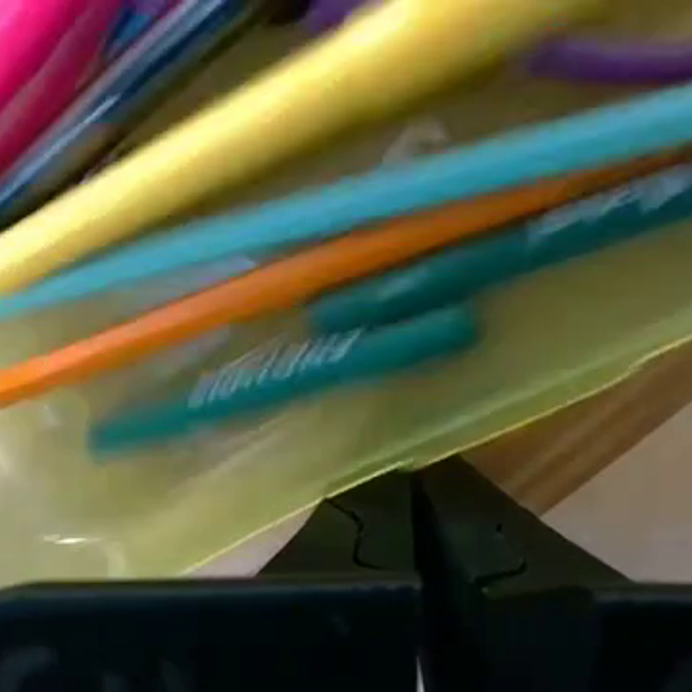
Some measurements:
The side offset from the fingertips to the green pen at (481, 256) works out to 0.8 cm right.
